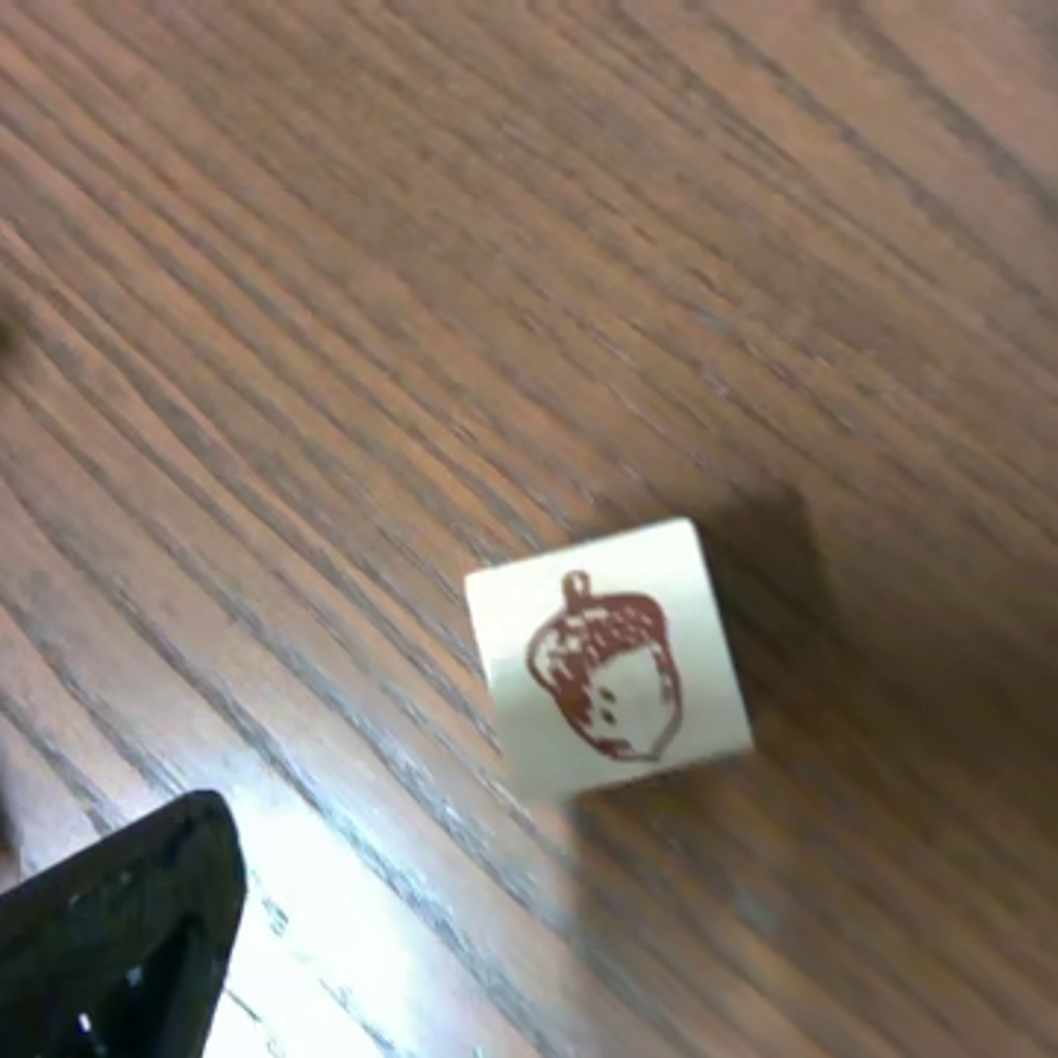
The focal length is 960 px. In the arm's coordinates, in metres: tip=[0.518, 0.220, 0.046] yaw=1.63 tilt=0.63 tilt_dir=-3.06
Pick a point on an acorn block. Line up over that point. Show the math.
Acorn block: pixel (615, 659)
Going straight down, the gripper lands at: (674, 820)
Gap right in the picture ≈ -0.007 m
Gap up in the picture ≈ 0.022 m
Picture right, in the arm's axes = (cos(yaw), sin(yaw)) = (cos(1.63), sin(1.63)) = (-0.059, 0.998)
Picture up, in the arm's axes = (-sin(yaw), cos(yaw)) = (-0.998, -0.059)
Move = gap right × picture right + gap up × picture up = -0.007 × (-0.059, 0.998) + 0.022 × (-0.998, -0.059) = (-0.022, -0.008) m
Goal = tip + move = (0.518, 0.220) + (-0.022, -0.008) = (0.496, 0.212) m
Distance to move = √((-0.022)² + (-0.008)²) = 0.023 m
Lined up already (within 0.02 m)? 0.023 ≥ 0.02, so no
